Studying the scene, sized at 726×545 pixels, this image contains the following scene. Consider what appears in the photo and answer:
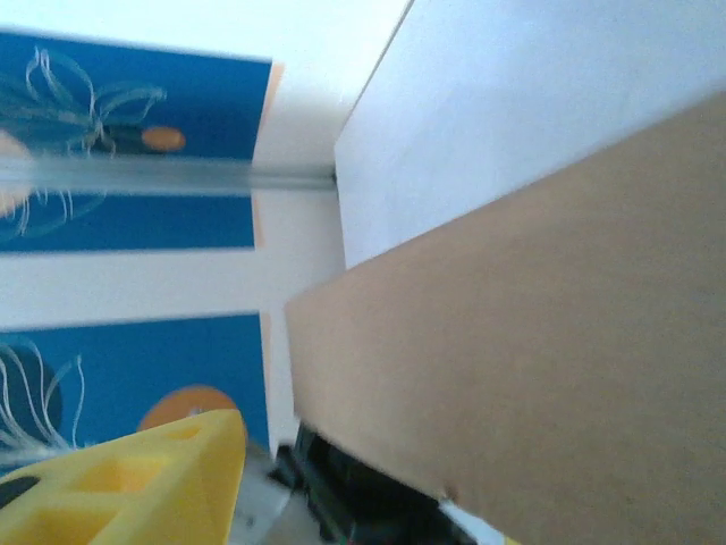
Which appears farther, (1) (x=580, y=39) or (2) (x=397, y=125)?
(2) (x=397, y=125)

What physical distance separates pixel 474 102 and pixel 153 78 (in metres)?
0.392

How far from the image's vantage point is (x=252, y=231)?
0.761 metres

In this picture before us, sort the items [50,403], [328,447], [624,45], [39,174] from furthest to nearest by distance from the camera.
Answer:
[39,174] → [50,403] → [624,45] → [328,447]

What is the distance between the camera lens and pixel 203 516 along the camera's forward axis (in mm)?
73

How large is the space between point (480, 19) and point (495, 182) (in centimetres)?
13.2

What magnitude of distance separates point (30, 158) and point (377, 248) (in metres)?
0.531

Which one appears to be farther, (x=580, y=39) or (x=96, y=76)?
(x=96, y=76)

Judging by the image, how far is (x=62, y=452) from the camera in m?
0.593

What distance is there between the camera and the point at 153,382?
651mm

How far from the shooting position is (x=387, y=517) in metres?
0.168

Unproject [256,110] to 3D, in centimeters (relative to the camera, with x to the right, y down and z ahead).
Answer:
(-14.4, -22.5, 61.8)

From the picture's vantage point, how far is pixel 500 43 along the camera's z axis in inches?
12.91

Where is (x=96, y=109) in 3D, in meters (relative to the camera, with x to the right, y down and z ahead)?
(-0.342, -0.211, 0.572)

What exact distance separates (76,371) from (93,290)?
0.391ft

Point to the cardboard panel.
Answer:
[532, 341]

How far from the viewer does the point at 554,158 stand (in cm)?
28.4

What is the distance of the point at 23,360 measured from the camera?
606 millimetres
